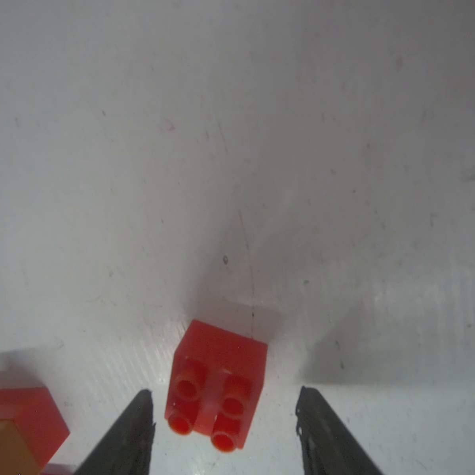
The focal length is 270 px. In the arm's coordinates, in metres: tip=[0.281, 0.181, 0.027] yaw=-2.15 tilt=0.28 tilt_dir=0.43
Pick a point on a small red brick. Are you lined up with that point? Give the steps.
Small red brick: at (219, 382)
Where the gripper would land: (219, 399)
Offset right in the image ~ 0.001 m
Offset up in the image ~ 0.010 m
Image right, in the arm's axes = (cos(yaw), sin(yaw)) = (cos(-2.15), sin(-2.15)) = (-0.547, -0.837)
Image up, in the arm's axes = (-sin(yaw), cos(yaw)) = (0.837, -0.547)
Move = offset right * image right + offset up * image up = 0.001 * (-0.547, -0.837) + 0.010 * (0.837, -0.547) = (0.008, -0.006) m
Goal = tip + move = (0.281, 0.181) + (0.008, -0.006) = (0.289, 0.175) m
Length of the move = sqrt(0.008**2 + (-0.006)**2) = 0.010 m
Lined up (within 0.02 m)? 0.010 < 0.02, so yes
